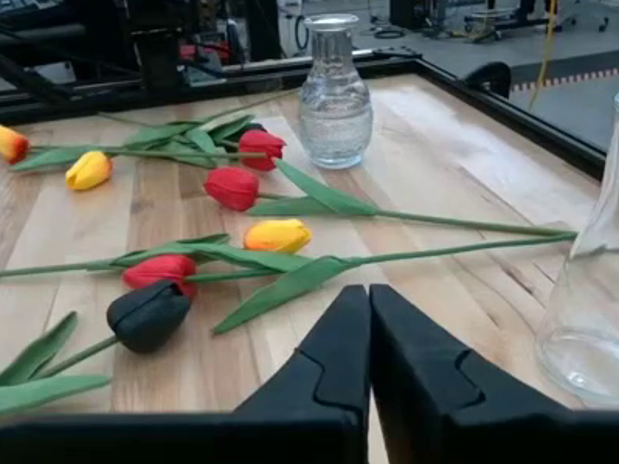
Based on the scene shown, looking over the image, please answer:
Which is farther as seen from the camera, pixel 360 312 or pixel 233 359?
pixel 233 359

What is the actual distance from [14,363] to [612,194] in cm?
32.0

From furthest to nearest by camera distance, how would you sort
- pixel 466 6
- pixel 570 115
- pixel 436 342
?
pixel 466 6 → pixel 570 115 → pixel 436 342

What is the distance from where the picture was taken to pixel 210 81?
0.733 metres

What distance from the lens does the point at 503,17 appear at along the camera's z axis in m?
4.624

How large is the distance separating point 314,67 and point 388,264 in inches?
8.20

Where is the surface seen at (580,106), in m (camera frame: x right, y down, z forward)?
(1.615, -0.747, 2.912)

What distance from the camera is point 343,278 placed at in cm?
34.1

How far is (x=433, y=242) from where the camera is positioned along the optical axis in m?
0.371

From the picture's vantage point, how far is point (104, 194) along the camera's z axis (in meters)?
0.472

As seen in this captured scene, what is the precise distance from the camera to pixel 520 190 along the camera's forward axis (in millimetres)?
427

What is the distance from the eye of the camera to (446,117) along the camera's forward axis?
0.582 metres

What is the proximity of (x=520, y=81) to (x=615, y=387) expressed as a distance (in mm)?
3498

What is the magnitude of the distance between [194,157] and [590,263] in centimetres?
39.1

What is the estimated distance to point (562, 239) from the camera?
362 millimetres

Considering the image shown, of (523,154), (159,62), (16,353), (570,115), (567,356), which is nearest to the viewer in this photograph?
(567,356)

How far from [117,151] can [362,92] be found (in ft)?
0.879

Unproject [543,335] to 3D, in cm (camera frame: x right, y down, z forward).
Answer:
(13.2, 5.8, 27.9)

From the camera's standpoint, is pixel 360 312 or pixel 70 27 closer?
pixel 360 312

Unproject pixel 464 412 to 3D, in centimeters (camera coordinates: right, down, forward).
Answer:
(1.8, 2.1, 5.7)

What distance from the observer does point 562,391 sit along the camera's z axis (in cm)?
25.5

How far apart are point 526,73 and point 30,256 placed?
372.2 centimetres

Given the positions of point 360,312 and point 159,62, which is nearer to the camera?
point 360,312
